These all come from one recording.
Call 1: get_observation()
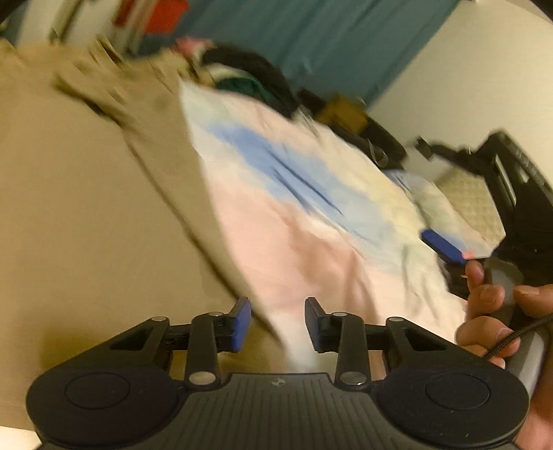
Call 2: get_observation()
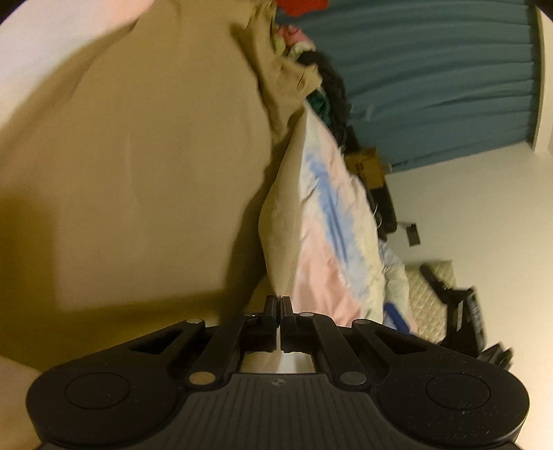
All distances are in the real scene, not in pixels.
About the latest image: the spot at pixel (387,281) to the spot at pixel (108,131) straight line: 118 cm
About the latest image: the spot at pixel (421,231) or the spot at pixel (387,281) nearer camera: the spot at pixel (387,281)
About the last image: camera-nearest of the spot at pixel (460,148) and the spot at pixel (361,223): the spot at pixel (361,223)
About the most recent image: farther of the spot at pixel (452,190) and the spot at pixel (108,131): the spot at pixel (452,190)
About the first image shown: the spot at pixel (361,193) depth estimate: 57 cm
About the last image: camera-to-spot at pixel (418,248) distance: 184 cm
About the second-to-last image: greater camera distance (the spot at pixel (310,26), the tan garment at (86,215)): the spot at pixel (310,26)
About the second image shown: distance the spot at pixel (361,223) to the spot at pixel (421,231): 135 cm
